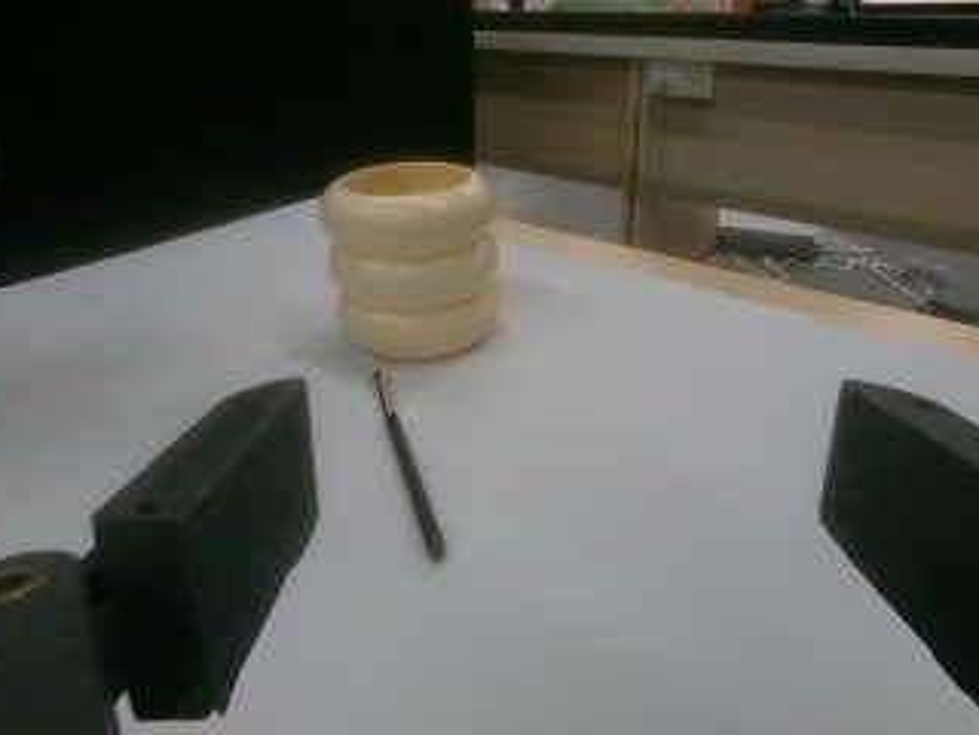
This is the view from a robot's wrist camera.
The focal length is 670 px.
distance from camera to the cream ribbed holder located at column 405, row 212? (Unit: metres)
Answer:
Its depth is about 0.355 m.
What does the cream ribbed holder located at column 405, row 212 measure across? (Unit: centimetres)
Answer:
It measures about 9.6 cm.
